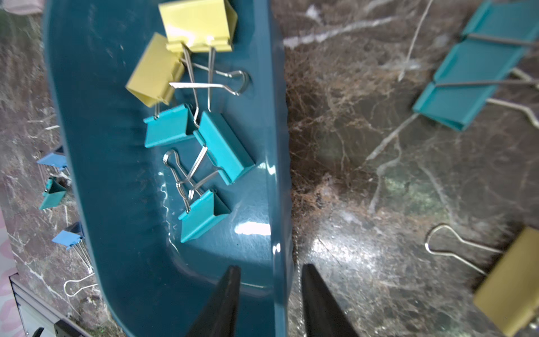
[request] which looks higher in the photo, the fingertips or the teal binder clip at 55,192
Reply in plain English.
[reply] The teal binder clip at 55,192 is higher in the photo.
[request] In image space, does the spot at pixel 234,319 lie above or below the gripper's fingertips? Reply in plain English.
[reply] In the photo, the spot at pixel 234,319 is below the gripper's fingertips.
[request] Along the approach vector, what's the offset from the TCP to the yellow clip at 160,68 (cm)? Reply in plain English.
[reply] 9.1 cm along the approach axis.
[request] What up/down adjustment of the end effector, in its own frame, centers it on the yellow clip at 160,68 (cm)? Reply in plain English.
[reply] In the gripper's frame, the vertical correction needed to align with the yellow clip at 160,68 is 8.8 cm up.
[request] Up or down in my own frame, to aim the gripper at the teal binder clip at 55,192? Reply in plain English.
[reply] In the gripper's own frame, the vertical direction toward the teal binder clip at 55,192 is down.
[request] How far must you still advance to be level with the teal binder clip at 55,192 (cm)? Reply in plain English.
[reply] The teal binder clip at 55,192 is 16.8 cm ahead.
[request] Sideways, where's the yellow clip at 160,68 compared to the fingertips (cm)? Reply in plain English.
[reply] It's 8.0 cm to the left.
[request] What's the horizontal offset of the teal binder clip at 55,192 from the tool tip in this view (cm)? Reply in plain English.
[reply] For the teal binder clip at 55,192: 31.4 cm to the left.
